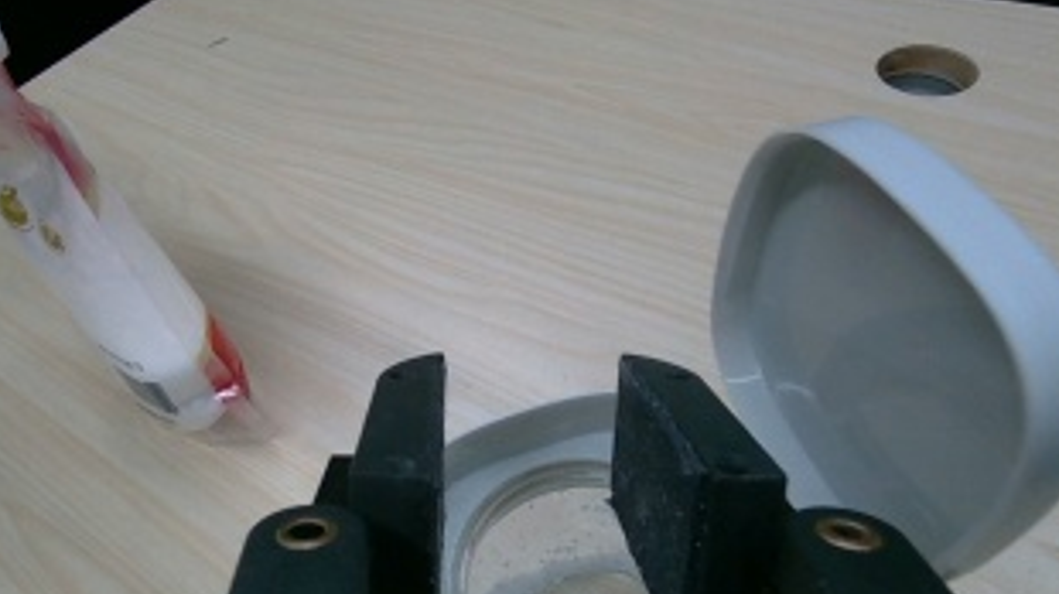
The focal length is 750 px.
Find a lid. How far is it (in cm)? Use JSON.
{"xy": [906, 346], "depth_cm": 12.1}
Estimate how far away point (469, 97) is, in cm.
44.8
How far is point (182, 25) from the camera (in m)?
0.560
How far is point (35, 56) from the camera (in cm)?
62.7
